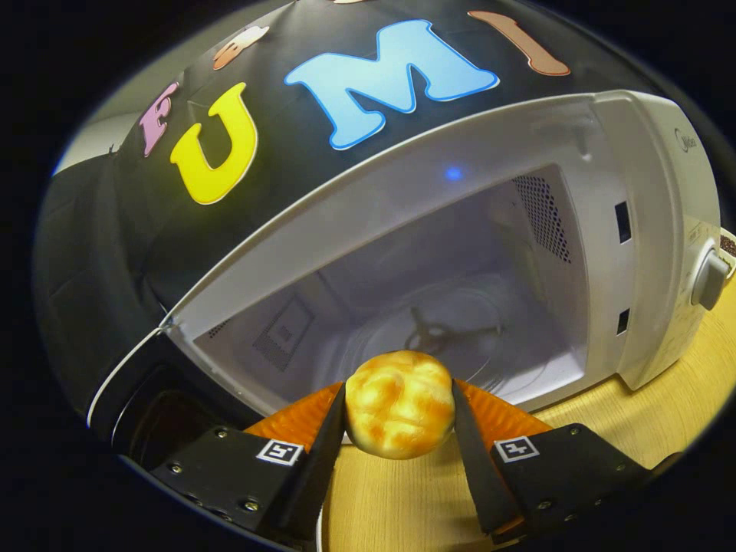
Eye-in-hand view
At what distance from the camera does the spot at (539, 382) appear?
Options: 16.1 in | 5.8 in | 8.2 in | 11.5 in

5.8 in

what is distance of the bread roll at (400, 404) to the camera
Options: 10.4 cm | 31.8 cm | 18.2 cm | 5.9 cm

10.4 cm

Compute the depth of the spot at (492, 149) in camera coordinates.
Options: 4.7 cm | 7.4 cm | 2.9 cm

7.4 cm

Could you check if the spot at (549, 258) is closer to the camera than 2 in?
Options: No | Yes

No

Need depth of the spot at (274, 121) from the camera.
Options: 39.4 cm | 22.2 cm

39.4 cm

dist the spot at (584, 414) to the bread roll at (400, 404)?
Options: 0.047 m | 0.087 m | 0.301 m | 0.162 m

0.162 m

